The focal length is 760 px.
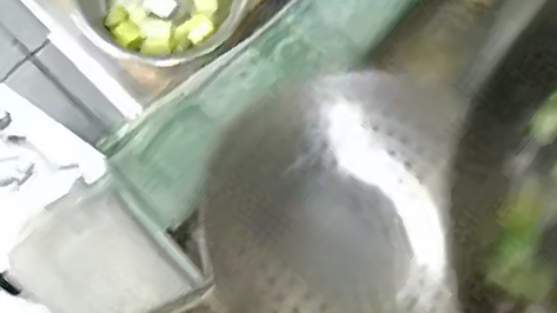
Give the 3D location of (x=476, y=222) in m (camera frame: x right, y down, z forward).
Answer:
(0.123, 0.041, 0.488)

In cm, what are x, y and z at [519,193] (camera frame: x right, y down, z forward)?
(14.9, 2.3, 48.8)

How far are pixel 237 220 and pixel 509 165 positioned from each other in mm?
214

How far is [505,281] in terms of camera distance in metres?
0.477

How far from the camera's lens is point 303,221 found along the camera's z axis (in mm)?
612

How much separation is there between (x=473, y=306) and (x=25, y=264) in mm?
317

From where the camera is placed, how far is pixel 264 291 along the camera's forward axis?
23.01 inches

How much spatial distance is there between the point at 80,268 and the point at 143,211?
65 mm

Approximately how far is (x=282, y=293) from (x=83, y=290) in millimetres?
152

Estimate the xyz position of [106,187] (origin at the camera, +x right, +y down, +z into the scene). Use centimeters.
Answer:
(-13.2, 2.4, 57.5)

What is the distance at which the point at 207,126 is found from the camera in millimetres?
613

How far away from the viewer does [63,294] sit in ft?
1.857

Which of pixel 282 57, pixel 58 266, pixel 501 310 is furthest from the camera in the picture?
pixel 282 57

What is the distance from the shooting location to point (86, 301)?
57.2 centimetres

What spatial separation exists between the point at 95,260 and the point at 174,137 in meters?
0.116

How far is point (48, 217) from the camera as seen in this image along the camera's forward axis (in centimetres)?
55.9

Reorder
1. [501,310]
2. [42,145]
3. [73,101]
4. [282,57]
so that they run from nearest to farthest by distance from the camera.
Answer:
[501,310] → [282,57] → [42,145] → [73,101]

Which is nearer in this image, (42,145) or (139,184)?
(139,184)

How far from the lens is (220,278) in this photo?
22.59 inches

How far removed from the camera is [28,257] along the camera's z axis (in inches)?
21.90

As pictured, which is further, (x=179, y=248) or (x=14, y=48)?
(x=14, y=48)

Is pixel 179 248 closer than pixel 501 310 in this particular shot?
No
